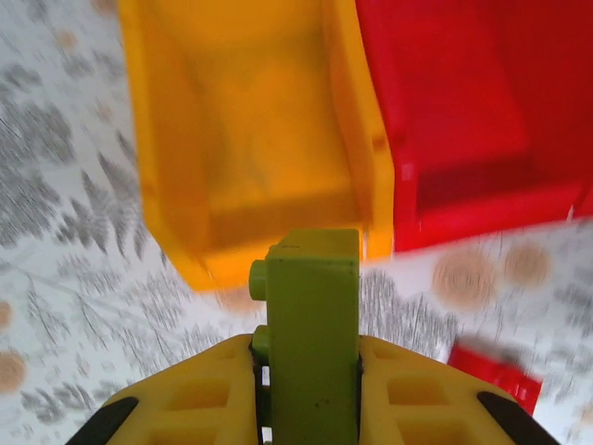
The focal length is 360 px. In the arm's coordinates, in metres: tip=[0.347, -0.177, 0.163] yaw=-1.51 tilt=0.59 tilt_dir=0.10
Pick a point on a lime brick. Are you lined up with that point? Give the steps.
Lime brick: pixel (313, 305)
Spot straight below the gripper: (306, 355)
Offset right in the picture ≈ 0.002 m
Offset up in the picture ≈ 0.015 m
Picture right, in the arm's axes = (cos(yaw), sin(yaw)) = (cos(-1.51), sin(-1.51)) = (0.061, -0.998)
Picture up, in the arm's axes = (-sin(yaw), cos(yaw)) = (0.998, 0.061)
Move = offset right × picture right + offset up × picture up = 0.002 × (0.061, -0.998) + 0.015 × (0.998, 0.061) = (0.015, -0.001) m
Goal = tip + move = (0.347, -0.177) + (0.015, -0.001) = (0.362, -0.178) m
Distance to move = √(0.015² + (-0.001)²) = 0.015 m
Lined up (within 0.02 m)? 0.015 < 0.02, so yes
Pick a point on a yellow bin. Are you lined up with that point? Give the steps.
Yellow bin: pixel (162, 185)
Spot straight below the gripper: (306, 355)
Offset right in the picture ≈ -0.071 m
Offset up in the picture ≈ 0.064 m
Picture right, in the arm's axes = (cos(yaw), sin(yaw)) = (cos(-1.51), sin(-1.51)) = (0.061, -0.998)
Picture up, in the arm's axes = (-sin(yaw), cos(yaw)) = (0.998, 0.061)
Move = offset right × picture right + offset up × picture up = -0.071 × (0.061, -0.998) + 0.064 × (0.998, 0.061) = (0.060, 0.075) m
Goal = tip + move = (0.347, -0.177) + (0.060, 0.075) = (0.407, -0.102) m
Distance to move = √(0.060² + 0.075²) = 0.096 m
Lined up (within 0.02 m)? 0.096 ≥ 0.02, so no
